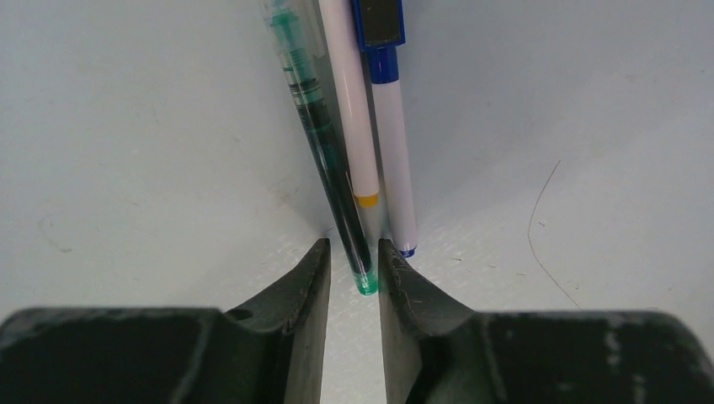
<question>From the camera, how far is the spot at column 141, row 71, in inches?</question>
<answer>4.5in</answer>
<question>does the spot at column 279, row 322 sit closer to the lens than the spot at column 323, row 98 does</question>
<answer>yes</answer>
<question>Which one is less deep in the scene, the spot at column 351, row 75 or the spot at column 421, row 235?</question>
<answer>the spot at column 351, row 75</answer>
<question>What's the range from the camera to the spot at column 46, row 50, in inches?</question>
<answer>4.3in</answer>
